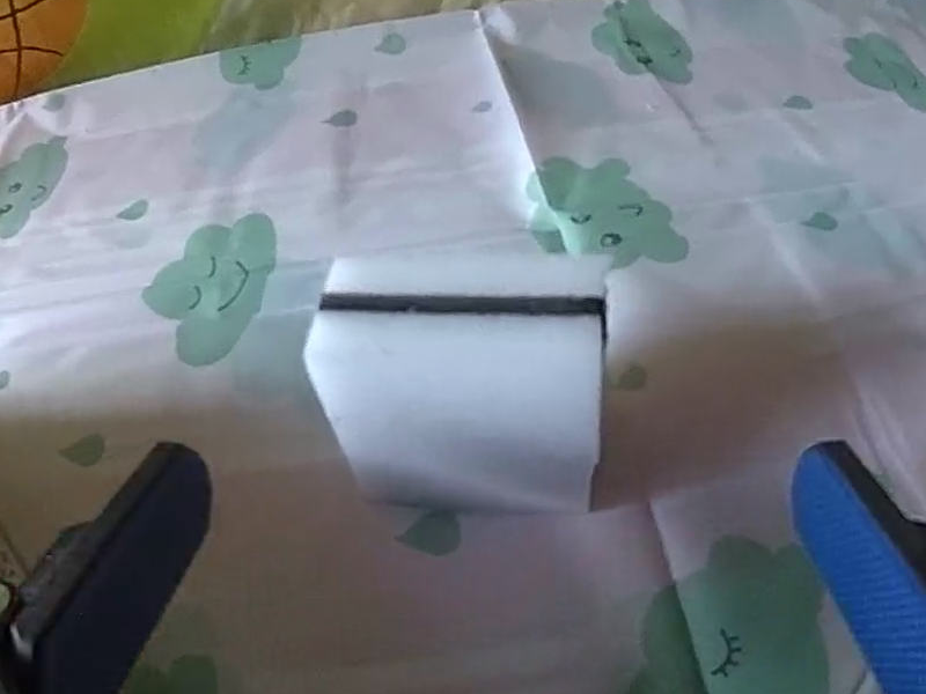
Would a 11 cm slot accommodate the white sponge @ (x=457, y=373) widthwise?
yep

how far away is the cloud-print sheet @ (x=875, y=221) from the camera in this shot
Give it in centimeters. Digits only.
21.6

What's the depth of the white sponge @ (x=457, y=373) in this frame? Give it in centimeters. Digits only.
12.1

